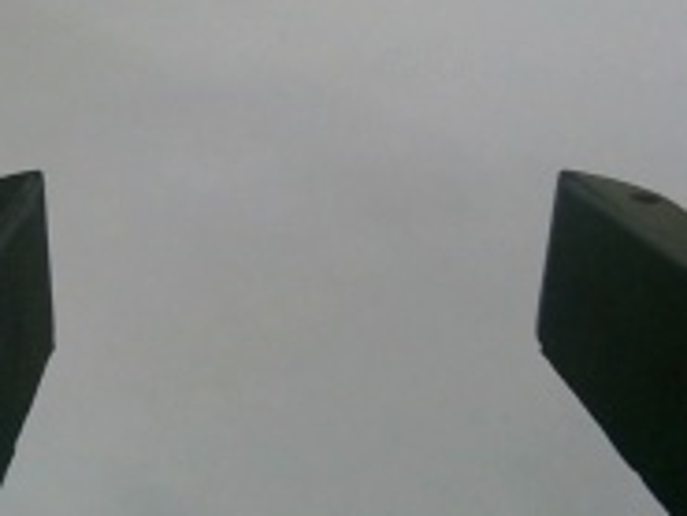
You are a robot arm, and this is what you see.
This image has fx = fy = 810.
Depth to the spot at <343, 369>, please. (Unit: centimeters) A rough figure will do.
22 cm

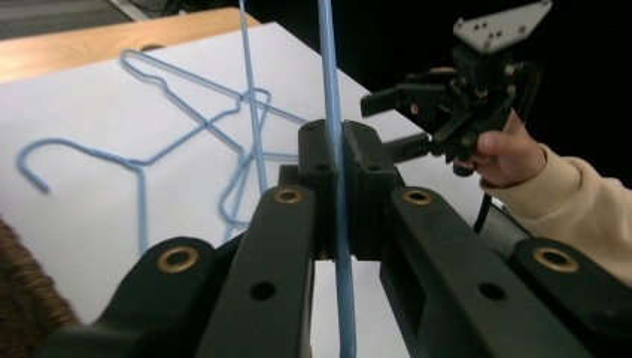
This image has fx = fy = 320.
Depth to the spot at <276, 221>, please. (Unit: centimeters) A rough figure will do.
7 cm

